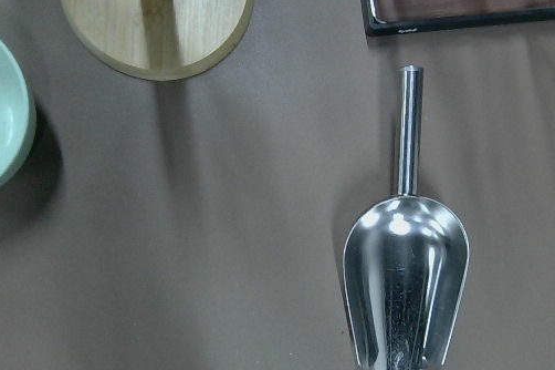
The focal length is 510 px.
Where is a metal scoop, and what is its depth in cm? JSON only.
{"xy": [406, 252], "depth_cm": 39.2}
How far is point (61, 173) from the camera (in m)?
0.397
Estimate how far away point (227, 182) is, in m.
0.411
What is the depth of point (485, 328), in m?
0.431
